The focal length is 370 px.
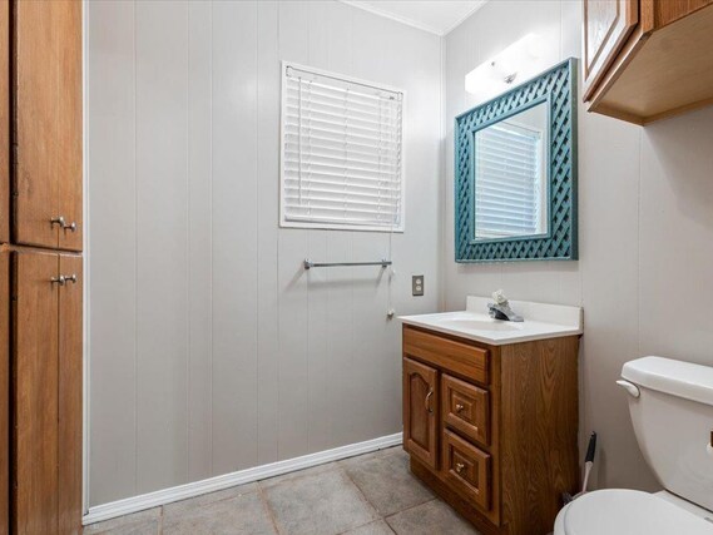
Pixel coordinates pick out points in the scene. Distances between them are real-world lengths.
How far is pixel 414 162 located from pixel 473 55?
66 centimetres

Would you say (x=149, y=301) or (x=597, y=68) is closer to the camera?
(x=597, y=68)

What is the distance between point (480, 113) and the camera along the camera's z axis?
2.02m

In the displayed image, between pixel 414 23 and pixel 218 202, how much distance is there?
158 centimetres

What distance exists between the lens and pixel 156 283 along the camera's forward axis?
5.45ft

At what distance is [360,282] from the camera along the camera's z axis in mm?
2114

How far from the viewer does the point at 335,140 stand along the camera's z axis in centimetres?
204

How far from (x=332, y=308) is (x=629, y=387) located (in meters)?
1.32

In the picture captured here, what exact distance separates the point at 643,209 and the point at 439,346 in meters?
0.91

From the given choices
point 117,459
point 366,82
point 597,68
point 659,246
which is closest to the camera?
point 597,68

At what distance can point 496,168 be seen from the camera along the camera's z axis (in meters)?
1.96

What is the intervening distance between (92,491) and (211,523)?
0.52 meters

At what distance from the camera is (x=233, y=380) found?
5.95ft

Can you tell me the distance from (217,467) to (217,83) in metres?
1.83

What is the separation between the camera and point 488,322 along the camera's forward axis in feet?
5.98

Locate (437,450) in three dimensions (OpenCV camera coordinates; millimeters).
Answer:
(355, 799, 1641)

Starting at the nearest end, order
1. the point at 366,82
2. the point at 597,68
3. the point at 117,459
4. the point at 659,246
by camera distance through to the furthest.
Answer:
1. the point at 597,68
2. the point at 659,246
3. the point at 117,459
4. the point at 366,82

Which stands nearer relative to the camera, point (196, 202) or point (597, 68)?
point (597, 68)

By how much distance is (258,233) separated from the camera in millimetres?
1861

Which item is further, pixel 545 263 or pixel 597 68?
pixel 545 263

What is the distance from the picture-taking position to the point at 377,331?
2171 mm

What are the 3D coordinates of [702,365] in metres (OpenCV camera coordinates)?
(1.09, 0.31, 1.19)

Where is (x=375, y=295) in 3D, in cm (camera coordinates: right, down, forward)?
(11, 16, 216)
